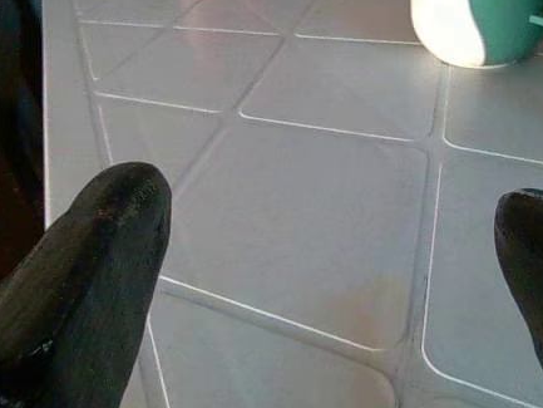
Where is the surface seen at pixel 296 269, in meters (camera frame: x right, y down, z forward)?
(0.009, 0.022, 0.178)

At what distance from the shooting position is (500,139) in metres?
0.217

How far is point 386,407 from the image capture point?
0.136 meters

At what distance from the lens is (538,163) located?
20.0cm

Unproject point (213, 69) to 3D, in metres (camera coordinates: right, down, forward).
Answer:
(-0.036, -0.084, 0.319)

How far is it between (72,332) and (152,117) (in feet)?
0.752

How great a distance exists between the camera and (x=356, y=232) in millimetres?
187

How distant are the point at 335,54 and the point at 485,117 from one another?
0.366ft

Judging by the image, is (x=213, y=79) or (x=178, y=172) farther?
(x=213, y=79)

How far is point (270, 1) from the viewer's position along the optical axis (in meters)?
0.407

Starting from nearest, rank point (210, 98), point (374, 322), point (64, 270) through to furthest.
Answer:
point (64, 270), point (374, 322), point (210, 98)

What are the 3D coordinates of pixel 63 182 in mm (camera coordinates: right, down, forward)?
(-97, -10, 243)

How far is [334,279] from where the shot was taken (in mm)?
172

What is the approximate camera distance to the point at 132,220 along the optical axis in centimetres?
8.2

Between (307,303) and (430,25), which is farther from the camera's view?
(430,25)

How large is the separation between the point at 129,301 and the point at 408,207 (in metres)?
0.133

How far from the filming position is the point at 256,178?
0.729 feet

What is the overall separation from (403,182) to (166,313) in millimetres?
103

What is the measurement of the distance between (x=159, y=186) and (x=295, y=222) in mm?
104

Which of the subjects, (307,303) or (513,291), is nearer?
(513,291)

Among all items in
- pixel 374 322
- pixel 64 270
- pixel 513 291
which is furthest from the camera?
pixel 374 322

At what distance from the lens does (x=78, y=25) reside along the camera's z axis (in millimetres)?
429
